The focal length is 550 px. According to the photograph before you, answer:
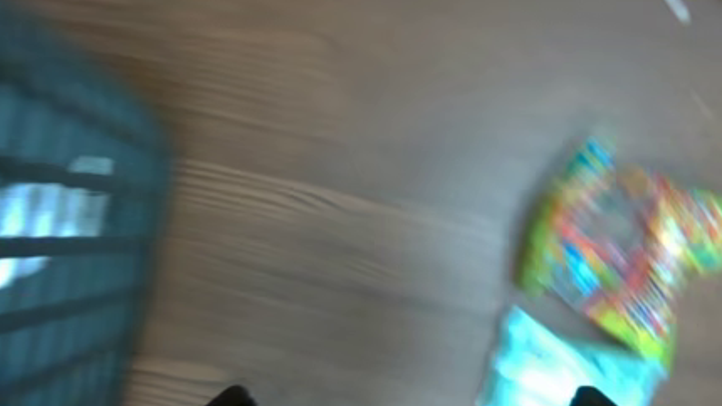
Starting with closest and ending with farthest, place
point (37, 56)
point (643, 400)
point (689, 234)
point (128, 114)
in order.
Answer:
point (37, 56)
point (128, 114)
point (689, 234)
point (643, 400)

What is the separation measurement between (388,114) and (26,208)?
0.27 metres

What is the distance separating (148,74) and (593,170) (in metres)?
0.37

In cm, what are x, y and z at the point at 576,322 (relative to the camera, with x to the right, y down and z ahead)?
(17.2, 9.5, 41.8)

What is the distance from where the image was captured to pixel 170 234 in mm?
456

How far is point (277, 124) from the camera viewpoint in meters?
0.46

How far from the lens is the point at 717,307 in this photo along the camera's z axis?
0.41m

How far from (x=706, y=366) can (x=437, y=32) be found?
1.129ft

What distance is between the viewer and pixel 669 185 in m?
0.40

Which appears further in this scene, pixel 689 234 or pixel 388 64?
pixel 388 64

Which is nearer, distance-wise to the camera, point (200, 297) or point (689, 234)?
point (689, 234)

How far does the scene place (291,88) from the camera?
1.501 feet

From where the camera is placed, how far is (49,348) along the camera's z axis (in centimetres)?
31.4

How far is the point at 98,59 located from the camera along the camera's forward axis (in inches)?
18.74

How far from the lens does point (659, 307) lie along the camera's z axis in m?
0.38

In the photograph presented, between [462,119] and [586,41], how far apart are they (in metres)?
0.12

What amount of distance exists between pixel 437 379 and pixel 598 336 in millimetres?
132

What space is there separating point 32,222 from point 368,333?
0.25 meters

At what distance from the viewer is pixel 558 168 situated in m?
0.43

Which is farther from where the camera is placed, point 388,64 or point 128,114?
point 388,64

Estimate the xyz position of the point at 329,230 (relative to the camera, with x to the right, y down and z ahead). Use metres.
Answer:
(-0.024, 0.023, 0.444)

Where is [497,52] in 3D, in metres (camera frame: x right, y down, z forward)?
(0.112, -0.123, 0.443)

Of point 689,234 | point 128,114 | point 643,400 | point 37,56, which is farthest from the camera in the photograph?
point 643,400
